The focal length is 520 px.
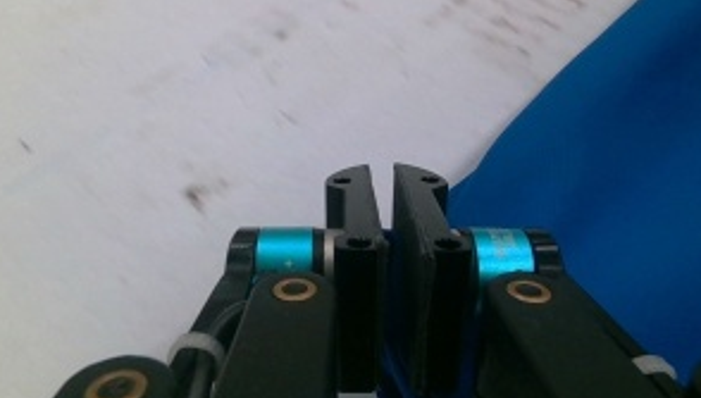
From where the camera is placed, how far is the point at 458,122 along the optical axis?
0.17 m

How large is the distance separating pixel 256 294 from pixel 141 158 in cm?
10.4

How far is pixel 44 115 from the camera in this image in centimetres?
16.7

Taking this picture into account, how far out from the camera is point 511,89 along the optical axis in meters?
0.18

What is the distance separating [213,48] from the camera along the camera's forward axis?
18.9 centimetres

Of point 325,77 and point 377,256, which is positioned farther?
point 325,77

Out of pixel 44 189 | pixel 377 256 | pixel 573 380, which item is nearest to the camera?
pixel 573 380

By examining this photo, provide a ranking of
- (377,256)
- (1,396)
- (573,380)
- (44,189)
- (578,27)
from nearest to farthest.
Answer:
1. (573,380)
2. (377,256)
3. (1,396)
4. (44,189)
5. (578,27)

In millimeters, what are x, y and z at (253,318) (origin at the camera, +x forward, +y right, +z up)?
(68, -13, -16)

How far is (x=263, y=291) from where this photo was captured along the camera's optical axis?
0.07 meters

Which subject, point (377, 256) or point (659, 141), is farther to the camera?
point (659, 141)

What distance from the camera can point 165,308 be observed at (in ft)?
0.44

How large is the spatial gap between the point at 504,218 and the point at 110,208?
11.4 cm

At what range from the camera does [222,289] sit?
3.26 inches

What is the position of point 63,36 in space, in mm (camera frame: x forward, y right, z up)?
(188, -106, 60)

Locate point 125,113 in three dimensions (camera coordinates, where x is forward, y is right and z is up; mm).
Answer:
(169, -74, 28)

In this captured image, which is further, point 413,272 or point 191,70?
point 191,70

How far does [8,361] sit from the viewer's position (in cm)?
12.3

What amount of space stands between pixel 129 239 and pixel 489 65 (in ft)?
0.45

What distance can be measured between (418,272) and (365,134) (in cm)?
9.0

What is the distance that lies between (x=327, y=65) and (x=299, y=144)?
3.8cm

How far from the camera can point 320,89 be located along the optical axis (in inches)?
7.09
